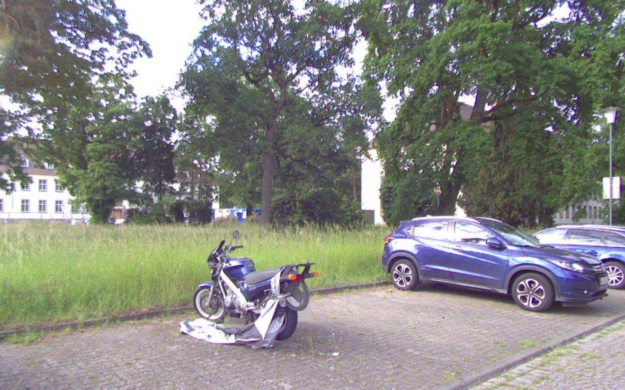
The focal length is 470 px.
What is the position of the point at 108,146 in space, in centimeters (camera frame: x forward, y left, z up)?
(4550, 2031, 471)

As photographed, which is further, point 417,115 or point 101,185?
point 101,185

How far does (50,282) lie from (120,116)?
51.6 m

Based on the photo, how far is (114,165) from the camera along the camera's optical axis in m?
45.2

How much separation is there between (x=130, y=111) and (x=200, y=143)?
83.4 ft

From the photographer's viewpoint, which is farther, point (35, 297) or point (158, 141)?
point (158, 141)

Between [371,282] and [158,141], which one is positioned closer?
[371,282]

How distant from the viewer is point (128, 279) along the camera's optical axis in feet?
24.6

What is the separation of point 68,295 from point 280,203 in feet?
101

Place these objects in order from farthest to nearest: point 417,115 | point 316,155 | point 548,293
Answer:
point 316,155
point 417,115
point 548,293

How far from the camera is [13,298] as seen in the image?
6096mm

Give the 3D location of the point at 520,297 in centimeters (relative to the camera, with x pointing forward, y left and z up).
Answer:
(861, -366, -176)

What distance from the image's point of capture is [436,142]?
95.3 ft

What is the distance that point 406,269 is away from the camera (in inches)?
403

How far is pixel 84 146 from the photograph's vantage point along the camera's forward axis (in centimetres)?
4559

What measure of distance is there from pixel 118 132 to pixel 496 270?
45.9m

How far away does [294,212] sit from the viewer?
36819mm

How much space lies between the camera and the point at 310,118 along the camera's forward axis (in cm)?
2591

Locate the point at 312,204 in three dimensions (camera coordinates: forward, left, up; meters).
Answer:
(34.72, 0.06, -0.69)

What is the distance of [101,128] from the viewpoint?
4698 cm

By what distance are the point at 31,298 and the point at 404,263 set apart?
23.5 ft

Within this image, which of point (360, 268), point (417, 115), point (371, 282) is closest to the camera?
point (371, 282)

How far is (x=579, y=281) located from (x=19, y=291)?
8.70 meters
